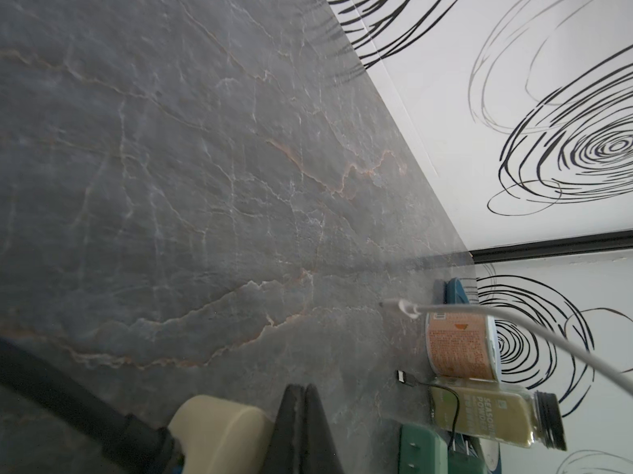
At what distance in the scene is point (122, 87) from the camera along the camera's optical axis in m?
0.093

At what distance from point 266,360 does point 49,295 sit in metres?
0.085

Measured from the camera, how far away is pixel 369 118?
286 mm

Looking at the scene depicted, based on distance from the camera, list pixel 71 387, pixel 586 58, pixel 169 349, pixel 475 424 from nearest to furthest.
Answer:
pixel 71 387 < pixel 169 349 < pixel 475 424 < pixel 586 58

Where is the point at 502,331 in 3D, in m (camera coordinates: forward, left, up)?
(0.694, -0.458, -0.219)

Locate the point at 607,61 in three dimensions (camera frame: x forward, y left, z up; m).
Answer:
(0.331, -0.330, 0.187)

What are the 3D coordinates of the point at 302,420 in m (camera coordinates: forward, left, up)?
(0.073, 0.004, -0.047)

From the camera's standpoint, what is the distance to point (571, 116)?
1.296ft

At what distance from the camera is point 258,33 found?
6.29 inches

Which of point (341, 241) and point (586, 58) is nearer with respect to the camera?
point (341, 241)

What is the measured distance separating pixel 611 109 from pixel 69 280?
1.890 feet

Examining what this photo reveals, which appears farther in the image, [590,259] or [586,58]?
[590,259]

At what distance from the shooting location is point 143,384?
0.083 m

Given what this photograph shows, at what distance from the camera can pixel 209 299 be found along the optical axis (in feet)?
0.352

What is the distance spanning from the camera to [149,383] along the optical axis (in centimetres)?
8.5

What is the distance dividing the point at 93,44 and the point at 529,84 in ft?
1.483

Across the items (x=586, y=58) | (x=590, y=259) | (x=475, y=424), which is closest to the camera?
(x=475, y=424)

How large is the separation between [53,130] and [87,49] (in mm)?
31

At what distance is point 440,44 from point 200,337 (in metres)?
0.376

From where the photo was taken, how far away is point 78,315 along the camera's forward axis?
0.073m

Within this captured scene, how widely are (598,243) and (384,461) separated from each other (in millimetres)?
735

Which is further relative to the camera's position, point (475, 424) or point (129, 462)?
point (475, 424)

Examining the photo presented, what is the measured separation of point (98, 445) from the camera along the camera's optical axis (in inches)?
2.83
